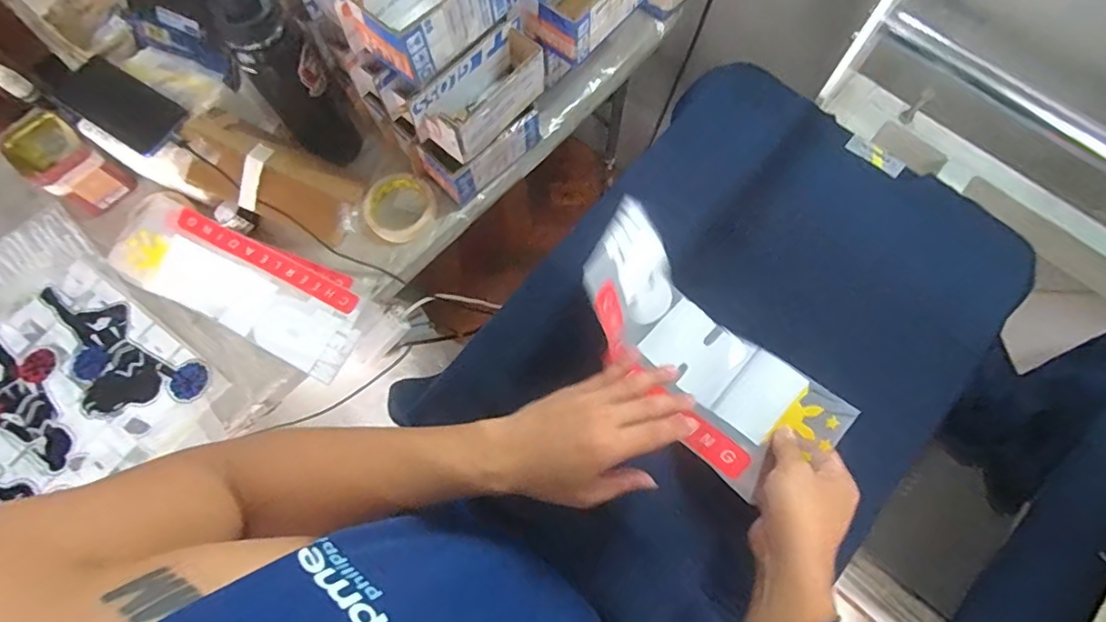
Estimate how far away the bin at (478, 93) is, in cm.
66.3
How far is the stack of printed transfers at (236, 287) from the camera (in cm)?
70.6
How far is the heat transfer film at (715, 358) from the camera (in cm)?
50.6
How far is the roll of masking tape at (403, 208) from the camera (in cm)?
73.5
